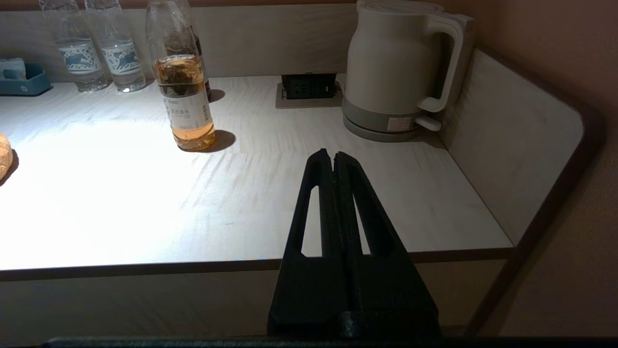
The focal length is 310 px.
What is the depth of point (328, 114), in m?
0.575
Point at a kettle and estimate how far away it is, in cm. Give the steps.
Position in the image: (389, 107)
Edges: (347, 62), (461, 82)
Span in the image = √((461 − 347)² + (82 − 62)²) = 116 px
Real span ≈ 16.7 cm
Depth = focal length × real span / span in the image = 310 × 16.7 / 116 = 44.6 cm
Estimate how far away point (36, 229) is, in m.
0.359
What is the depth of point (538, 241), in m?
0.323
